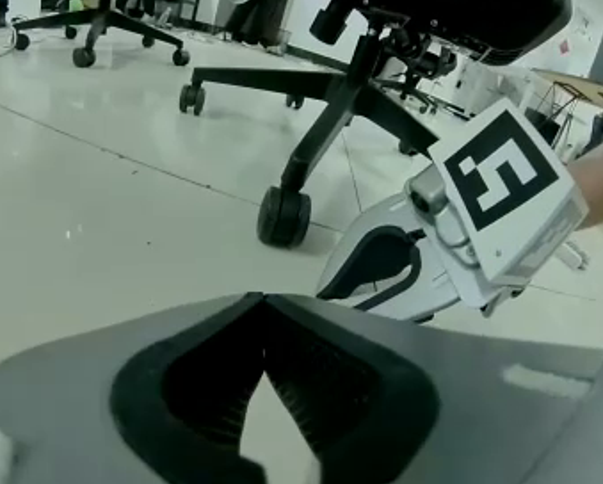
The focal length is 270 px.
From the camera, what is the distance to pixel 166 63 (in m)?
0.774

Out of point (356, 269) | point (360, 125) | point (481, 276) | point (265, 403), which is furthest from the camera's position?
point (360, 125)

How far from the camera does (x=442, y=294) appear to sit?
0.176 metres

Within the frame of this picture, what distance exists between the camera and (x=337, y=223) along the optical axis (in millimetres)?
380

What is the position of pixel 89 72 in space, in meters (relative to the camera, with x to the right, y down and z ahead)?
(-0.576, -0.435, 0.486)

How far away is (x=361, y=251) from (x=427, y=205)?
6.6cm

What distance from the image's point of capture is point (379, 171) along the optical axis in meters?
0.586

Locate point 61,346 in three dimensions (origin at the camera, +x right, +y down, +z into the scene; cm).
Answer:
(-7.3, 3.9, 6.6)

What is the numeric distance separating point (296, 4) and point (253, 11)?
2.134 ft

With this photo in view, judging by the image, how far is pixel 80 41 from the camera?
0.691m

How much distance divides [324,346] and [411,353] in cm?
2.6

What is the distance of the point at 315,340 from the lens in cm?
9.0

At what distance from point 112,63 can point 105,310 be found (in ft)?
2.854

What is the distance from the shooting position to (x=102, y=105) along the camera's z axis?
0.386 meters

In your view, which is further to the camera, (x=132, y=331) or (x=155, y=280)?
(x=155, y=280)

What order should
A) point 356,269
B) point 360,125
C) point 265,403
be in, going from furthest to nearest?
1. point 360,125
2. point 356,269
3. point 265,403

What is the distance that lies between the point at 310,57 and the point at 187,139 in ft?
10.043

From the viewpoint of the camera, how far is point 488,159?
133 mm

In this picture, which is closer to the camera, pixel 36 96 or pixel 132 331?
pixel 132 331

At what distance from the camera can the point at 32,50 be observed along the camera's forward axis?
1.546 ft

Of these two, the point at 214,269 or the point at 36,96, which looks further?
the point at 36,96

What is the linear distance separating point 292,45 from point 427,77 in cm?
177.7

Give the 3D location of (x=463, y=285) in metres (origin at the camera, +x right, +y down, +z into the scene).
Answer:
(0.101, 0.031, 0.165)
